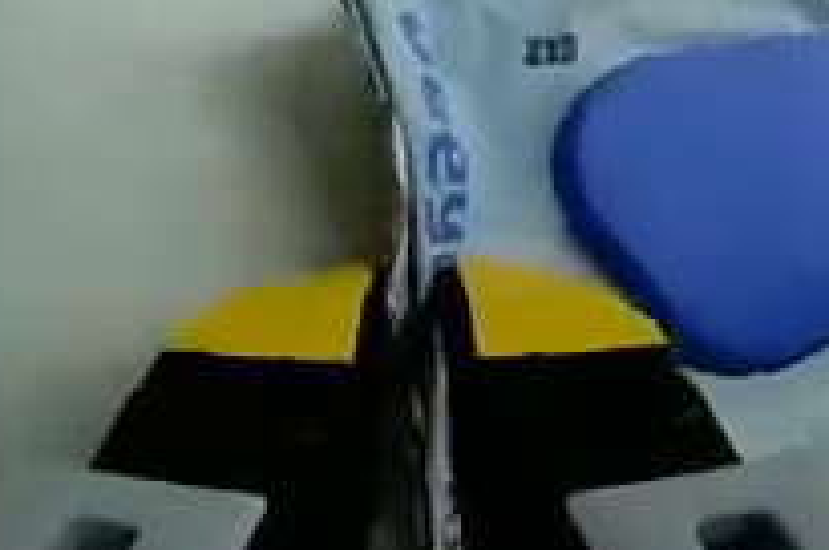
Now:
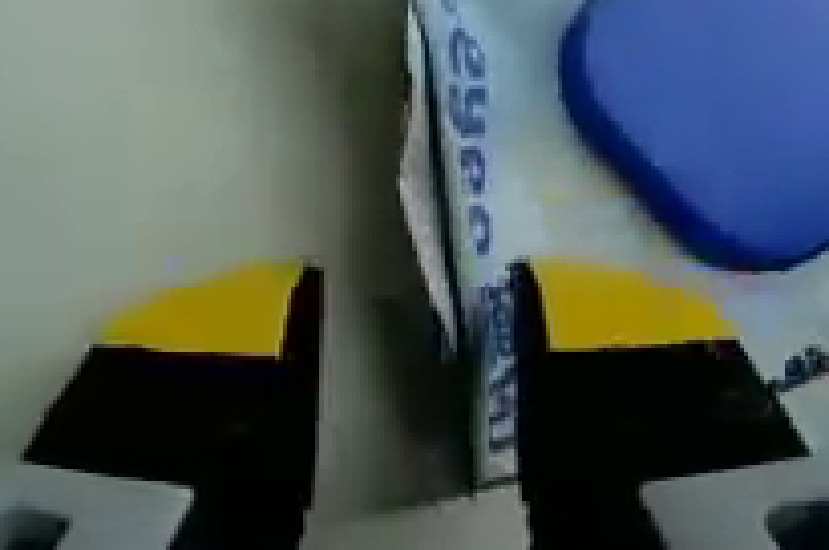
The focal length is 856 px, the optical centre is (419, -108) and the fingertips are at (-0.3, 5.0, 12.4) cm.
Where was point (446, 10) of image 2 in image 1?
[431, 112]
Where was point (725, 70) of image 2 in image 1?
[722, 171]
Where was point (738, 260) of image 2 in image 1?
[724, 364]
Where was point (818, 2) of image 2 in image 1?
out of view
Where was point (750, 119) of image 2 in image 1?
[750, 214]
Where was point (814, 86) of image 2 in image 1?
[821, 177]
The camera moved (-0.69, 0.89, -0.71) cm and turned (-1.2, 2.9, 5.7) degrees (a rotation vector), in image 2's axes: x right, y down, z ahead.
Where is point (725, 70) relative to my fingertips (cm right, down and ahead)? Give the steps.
Match in image 1: (722, 171)
Lens distortion: too large to triangulate
Estimated depth ≈ 17.1 cm
Right of the camera ≈ 6.5 cm
Down from the camera ≈ 3.8 cm
Offset = (right, down, depth) − fingertips = (6.5, 3.8, 17.1) − (-0.3, 5.0, 12.4) = (6.8, -1.2, 4.7) cm
Between the fingers? no
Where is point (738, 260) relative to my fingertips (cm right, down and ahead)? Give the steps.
Match in image 1: (724, 364)
Lens distortion: too large to triangulate
Estimated depth ≈ 15.1 cm
Right of the camera ≈ 6.4 cm
Down from the camera ≈ 7.3 cm
Offset = (right, down, depth) − fingertips = (6.4, 7.3, 15.1) − (-0.3, 5.0, 12.4) = (6.7, 2.3, 2.7) cm
Between the fingers? no
